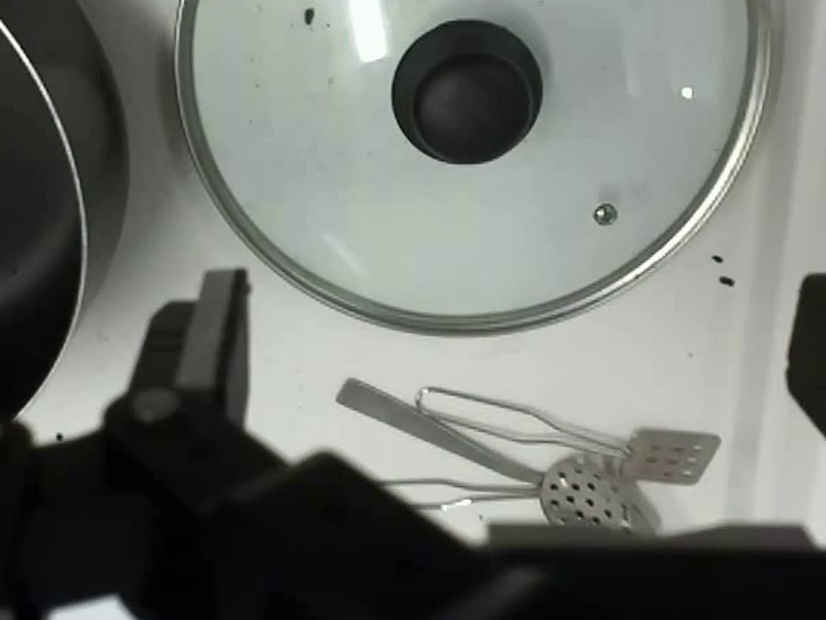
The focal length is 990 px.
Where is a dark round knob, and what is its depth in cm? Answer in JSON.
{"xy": [469, 81], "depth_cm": 38.0}
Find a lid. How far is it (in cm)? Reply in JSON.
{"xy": [474, 25], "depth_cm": 40.2}
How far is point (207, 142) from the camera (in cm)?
45.6
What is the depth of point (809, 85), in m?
0.42
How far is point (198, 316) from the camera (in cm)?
14.2
